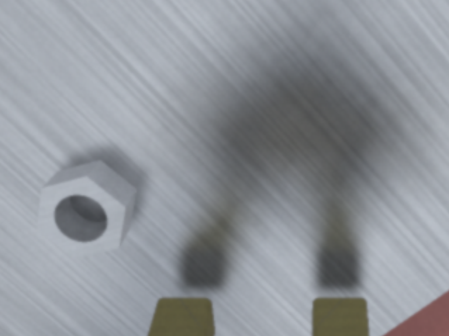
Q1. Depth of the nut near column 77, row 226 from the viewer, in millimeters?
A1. 114 millimeters

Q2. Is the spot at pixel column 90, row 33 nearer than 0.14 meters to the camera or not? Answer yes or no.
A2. Yes

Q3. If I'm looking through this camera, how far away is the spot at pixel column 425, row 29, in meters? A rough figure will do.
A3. 0.10 meters

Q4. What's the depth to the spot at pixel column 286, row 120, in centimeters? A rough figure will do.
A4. 11 centimeters

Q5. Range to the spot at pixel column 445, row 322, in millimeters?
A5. 117 millimeters

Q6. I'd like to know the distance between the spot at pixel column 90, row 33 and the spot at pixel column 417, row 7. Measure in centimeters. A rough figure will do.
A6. 5 centimeters

